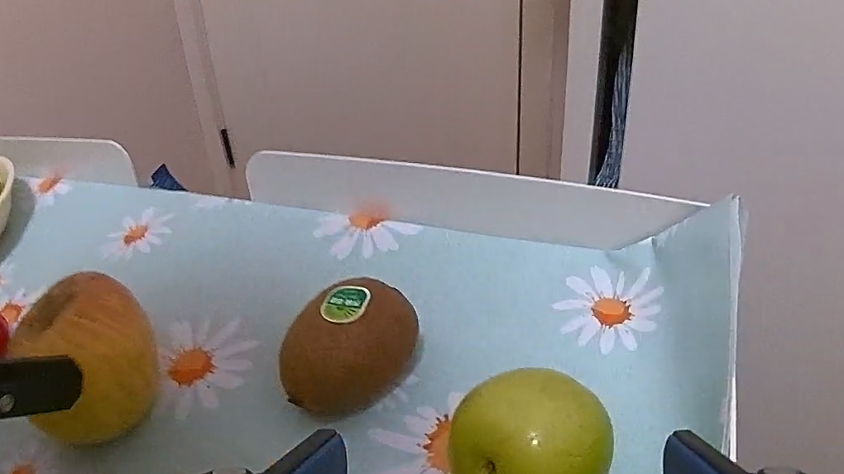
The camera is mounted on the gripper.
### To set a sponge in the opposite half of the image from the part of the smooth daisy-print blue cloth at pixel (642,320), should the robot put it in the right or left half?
Left

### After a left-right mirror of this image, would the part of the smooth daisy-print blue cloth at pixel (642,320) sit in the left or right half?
Left

